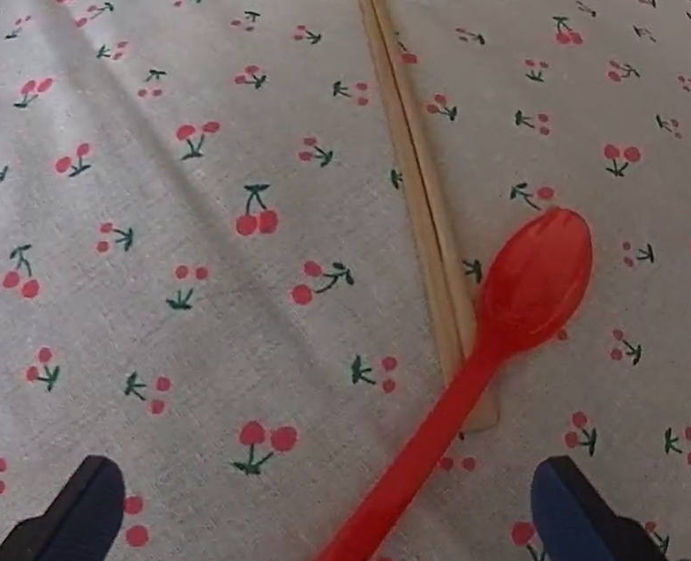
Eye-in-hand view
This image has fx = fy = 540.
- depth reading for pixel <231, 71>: 0.18 m
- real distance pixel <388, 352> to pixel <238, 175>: 0.07 m
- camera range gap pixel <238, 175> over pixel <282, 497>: 0.04 m
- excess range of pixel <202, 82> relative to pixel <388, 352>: 0.03 m
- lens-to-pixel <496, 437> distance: 0.13 m
